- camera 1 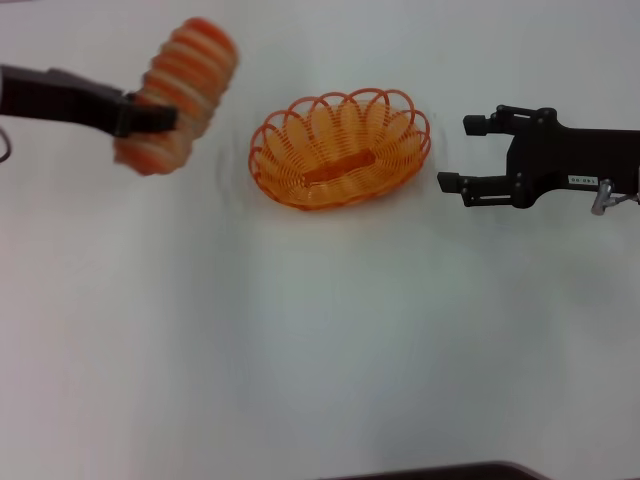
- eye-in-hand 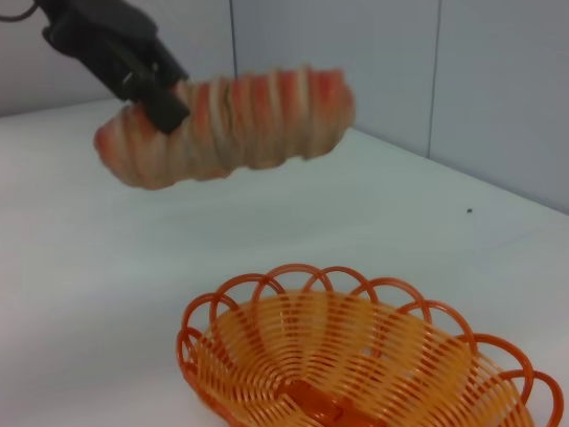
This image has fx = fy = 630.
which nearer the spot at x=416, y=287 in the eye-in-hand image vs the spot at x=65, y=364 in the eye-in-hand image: The spot at x=65, y=364 in the eye-in-hand image.
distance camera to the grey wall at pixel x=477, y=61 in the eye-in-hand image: 544 millimeters.
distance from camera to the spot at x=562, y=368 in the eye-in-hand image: 335 millimeters.
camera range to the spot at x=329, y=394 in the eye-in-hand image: 301 millimeters.
